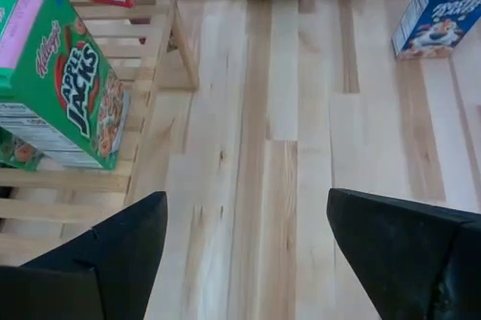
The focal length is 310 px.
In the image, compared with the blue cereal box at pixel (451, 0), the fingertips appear lower.
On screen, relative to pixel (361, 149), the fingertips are lower.
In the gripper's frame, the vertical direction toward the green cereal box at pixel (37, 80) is up.
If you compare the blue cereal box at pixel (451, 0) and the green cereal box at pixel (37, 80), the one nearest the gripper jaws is the green cereal box.
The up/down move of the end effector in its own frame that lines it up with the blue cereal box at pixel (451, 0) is 10.1 cm up.
